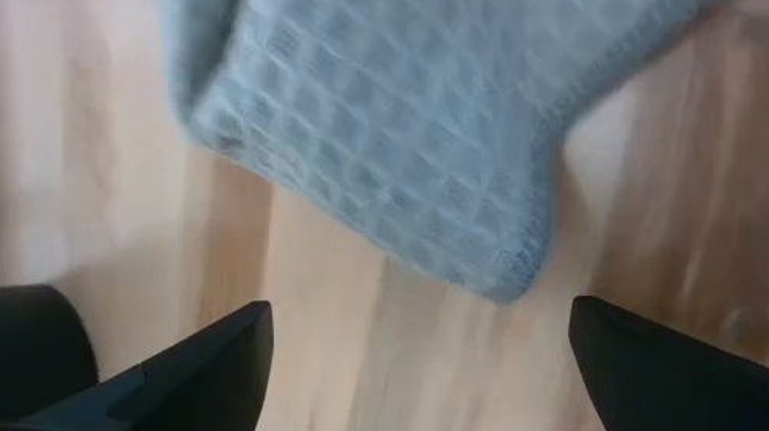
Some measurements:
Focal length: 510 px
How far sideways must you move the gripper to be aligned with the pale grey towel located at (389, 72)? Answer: Something like 0.7 centimetres to the left.
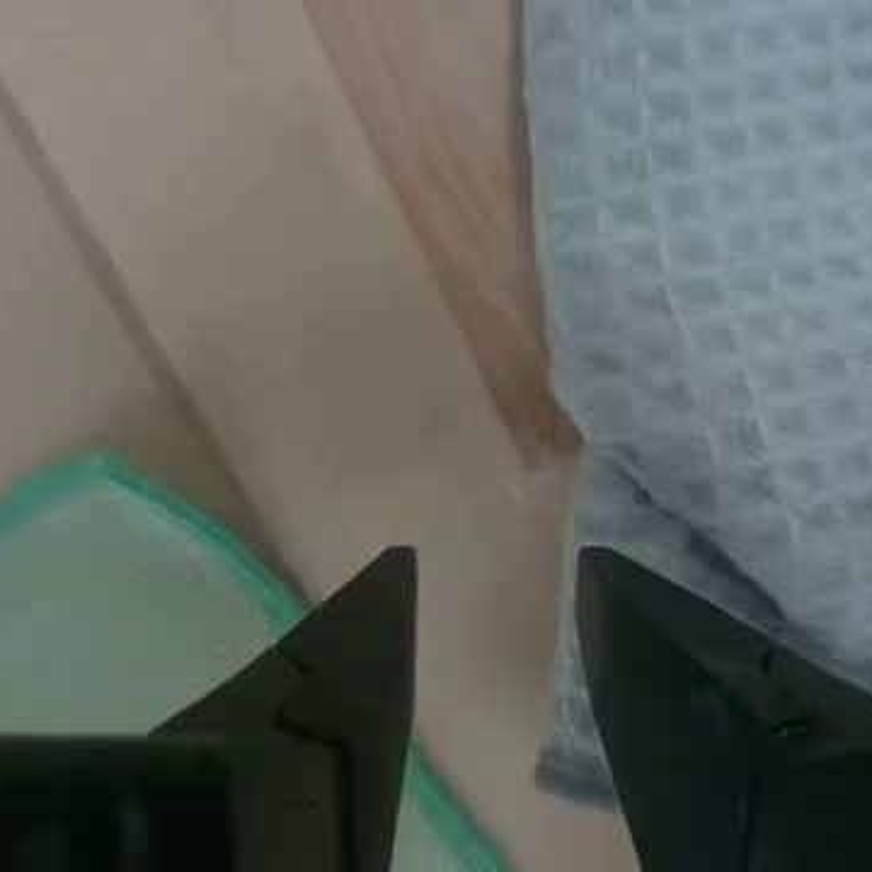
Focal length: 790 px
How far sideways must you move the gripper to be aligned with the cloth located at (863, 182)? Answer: Something like 5.6 centimetres to the right.
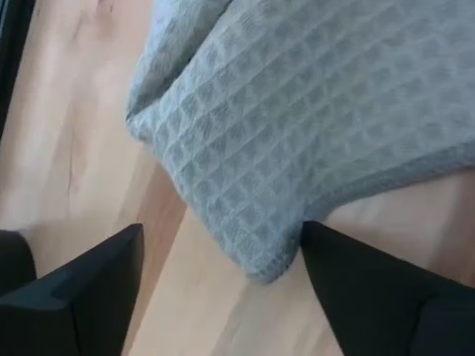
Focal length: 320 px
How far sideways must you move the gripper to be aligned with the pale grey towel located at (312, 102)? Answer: Something like 2.6 centimetres to the right.
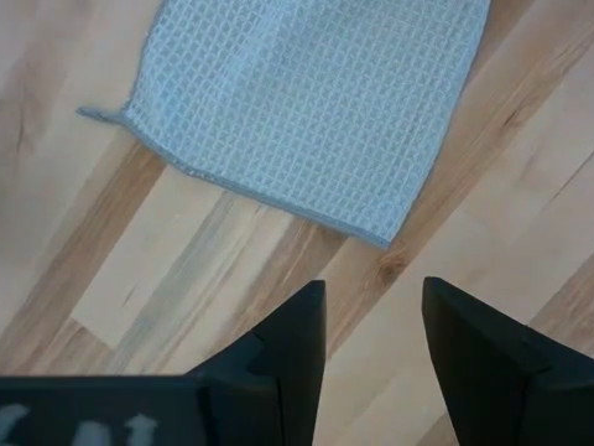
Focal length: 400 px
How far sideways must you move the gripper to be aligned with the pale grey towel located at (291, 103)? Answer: Something like 4.0 centimetres to the left.
